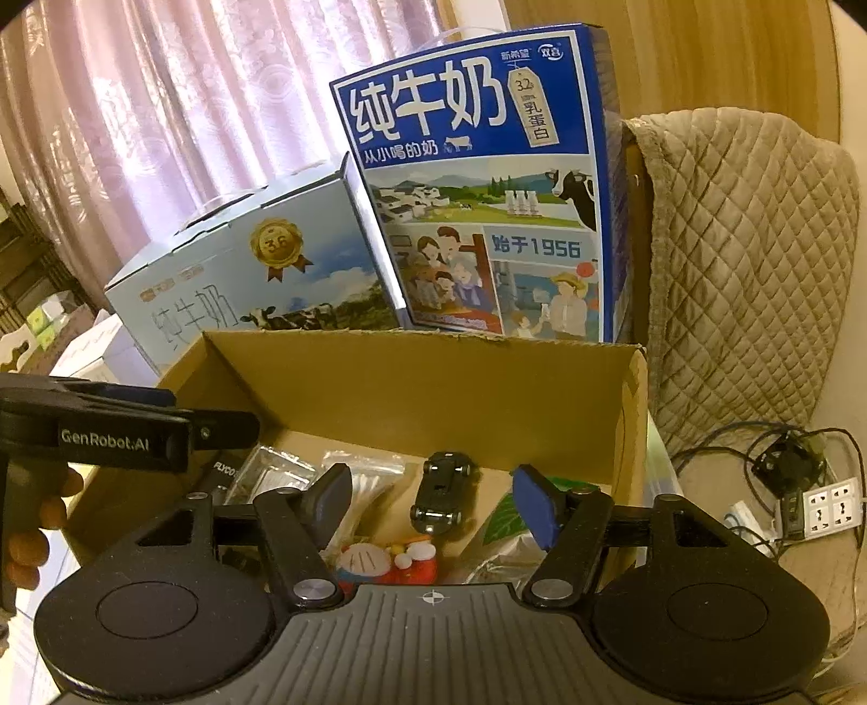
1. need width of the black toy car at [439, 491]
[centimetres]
about 3.5 centimetres
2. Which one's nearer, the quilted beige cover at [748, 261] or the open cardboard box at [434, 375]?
the open cardboard box
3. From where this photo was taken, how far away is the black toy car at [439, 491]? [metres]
about 0.273 metres
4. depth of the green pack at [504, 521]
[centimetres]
about 23.4 centimetres
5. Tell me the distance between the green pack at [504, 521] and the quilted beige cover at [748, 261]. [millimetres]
about 410 millimetres
